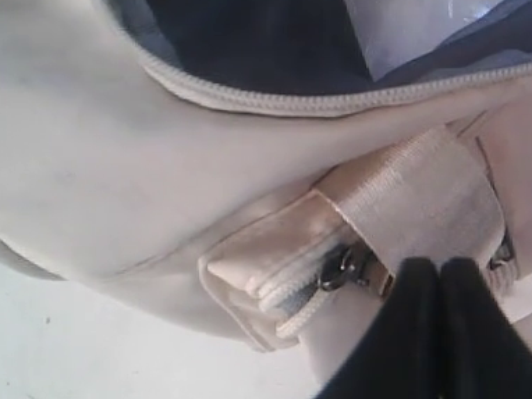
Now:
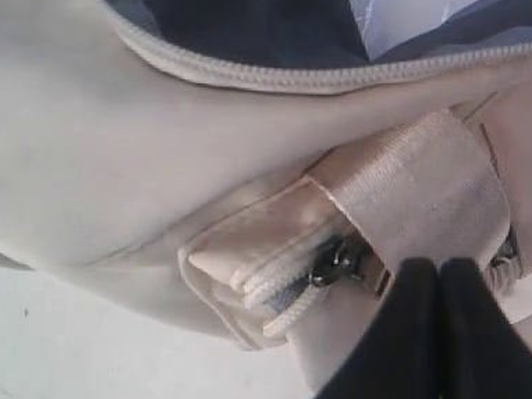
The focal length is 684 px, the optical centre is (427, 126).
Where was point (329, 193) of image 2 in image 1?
[335, 205]
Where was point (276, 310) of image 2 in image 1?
[288, 313]
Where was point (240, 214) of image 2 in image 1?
[254, 226]
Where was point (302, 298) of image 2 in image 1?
[312, 301]
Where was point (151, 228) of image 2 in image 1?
[174, 240]
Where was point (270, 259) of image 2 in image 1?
[283, 266]
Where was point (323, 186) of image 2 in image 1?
[330, 199]
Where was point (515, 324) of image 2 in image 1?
[515, 324]
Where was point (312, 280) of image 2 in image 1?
[321, 284]
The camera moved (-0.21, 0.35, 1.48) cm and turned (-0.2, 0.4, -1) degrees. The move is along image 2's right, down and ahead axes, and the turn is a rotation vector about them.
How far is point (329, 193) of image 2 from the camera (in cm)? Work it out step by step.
Same point in image 1: (335, 205)
Lens distortion: small
With the camera's turn undone = (335, 205) rotated by (0.2, -0.4, 1) degrees = (329, 201)
Shift in y = 201 - 193 = 8 px, too small to triangulate
Estimated depth: about 15.9 cm
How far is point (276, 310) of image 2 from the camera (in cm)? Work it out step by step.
Same point in image 1: (288, 313)
Lens distortion: small
With the camera's turn undone = (288, 313) rotated by (0.2, -0.4, 1) degrees = (280, 308)
Shift in x = 280 - 276 = 4 px, too small to triangulate
Estimated depth: about 16.7 cm
